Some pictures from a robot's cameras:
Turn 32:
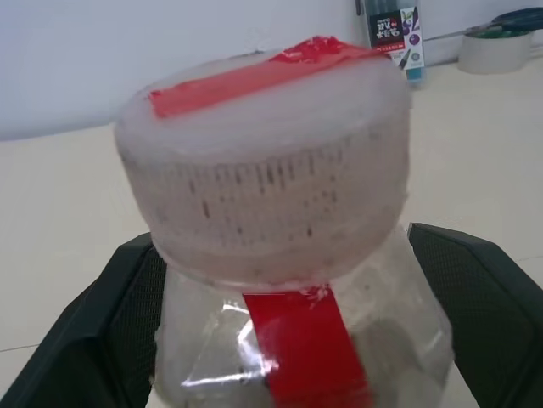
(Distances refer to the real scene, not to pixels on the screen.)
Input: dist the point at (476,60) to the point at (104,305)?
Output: 560 millimetres
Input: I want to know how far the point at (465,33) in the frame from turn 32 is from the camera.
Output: 477 millimetres
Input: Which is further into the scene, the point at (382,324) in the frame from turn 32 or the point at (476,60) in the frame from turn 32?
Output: the point at (476,60) in the frame from turn 32
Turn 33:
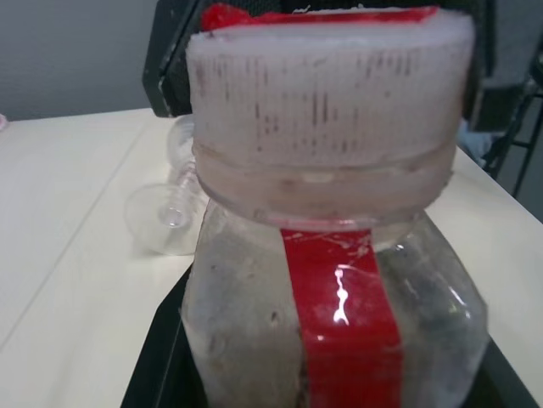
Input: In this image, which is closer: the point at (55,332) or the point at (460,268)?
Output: the point at (460,268)
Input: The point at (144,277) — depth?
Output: 257 millimetres
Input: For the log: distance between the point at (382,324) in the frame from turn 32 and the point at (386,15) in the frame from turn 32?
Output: 468 millimetres
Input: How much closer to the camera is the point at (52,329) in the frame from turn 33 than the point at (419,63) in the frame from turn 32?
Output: 210 millimetres
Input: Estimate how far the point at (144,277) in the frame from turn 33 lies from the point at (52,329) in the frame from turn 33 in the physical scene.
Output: 68 millimetres
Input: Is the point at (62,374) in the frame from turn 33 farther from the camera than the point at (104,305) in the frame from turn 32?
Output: yes
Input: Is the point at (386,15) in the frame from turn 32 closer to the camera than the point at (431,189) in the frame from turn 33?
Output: no
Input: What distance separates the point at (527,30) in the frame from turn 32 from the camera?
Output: 453 millimetres
